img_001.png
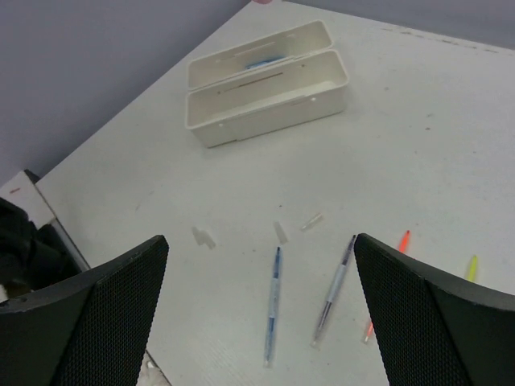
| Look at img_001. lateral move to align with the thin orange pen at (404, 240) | 0.173 metres right |
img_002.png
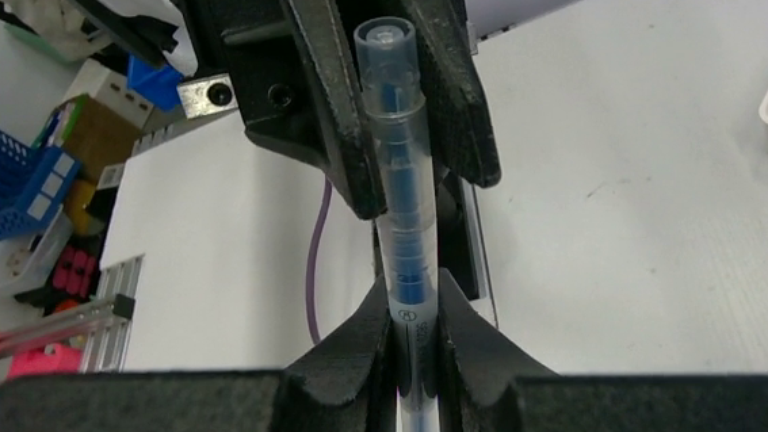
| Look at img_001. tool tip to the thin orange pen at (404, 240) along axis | 0.125 metres |
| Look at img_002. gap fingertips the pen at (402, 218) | 0.061 metres |
